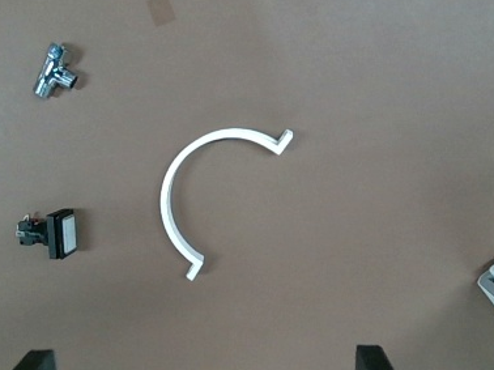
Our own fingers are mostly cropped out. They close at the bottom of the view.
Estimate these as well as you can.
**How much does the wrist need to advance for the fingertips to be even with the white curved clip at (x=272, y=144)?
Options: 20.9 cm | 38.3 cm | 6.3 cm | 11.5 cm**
38.3 cm

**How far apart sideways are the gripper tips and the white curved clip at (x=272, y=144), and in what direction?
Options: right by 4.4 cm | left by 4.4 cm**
right by 4.4 cm

